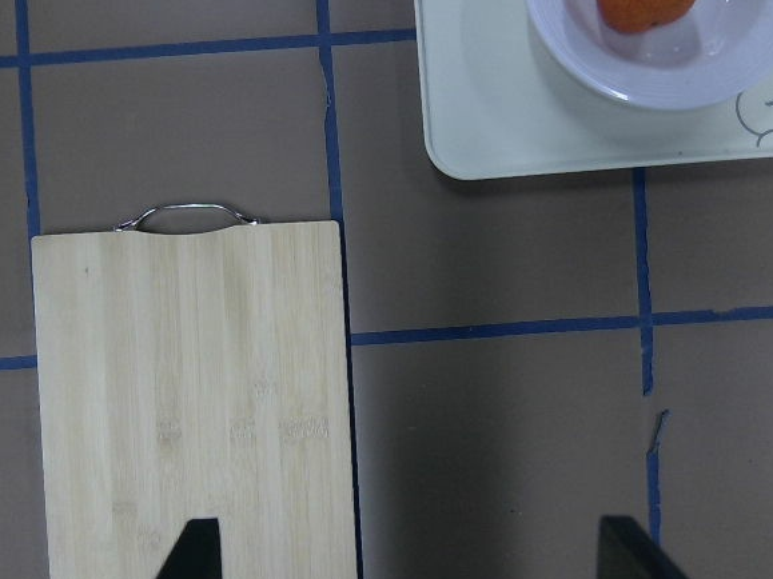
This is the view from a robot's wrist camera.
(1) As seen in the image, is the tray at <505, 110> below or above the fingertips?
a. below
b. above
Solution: b
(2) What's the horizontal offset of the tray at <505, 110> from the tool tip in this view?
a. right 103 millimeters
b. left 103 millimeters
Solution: a
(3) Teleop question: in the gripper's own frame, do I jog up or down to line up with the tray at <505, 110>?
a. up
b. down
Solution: a
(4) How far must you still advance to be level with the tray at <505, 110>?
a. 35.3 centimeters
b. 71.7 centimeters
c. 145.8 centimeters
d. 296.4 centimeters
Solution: a
